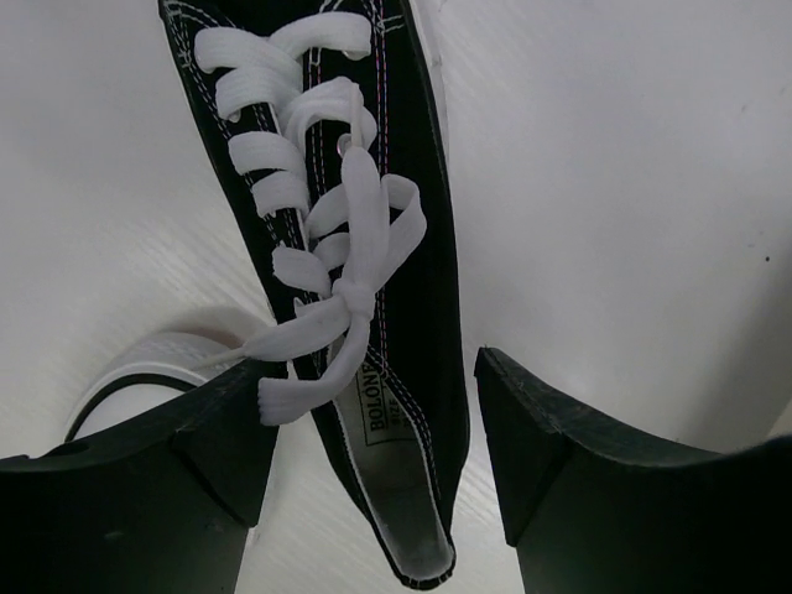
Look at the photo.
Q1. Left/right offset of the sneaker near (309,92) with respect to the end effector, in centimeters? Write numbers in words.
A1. Left by two centimetres

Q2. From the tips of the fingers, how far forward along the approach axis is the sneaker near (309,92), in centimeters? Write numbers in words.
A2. Five centimetres

